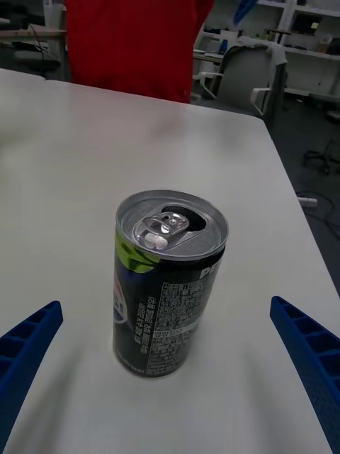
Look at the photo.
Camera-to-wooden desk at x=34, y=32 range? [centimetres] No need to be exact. 202 centimeters
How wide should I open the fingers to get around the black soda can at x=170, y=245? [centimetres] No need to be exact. 5 centimeters
